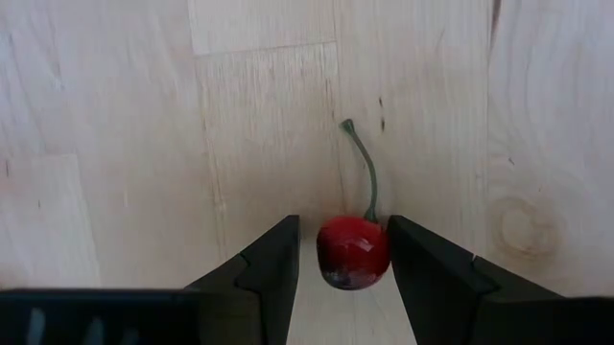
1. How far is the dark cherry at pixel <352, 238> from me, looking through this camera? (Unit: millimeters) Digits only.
89
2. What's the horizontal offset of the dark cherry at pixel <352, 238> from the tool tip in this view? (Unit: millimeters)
right: 2
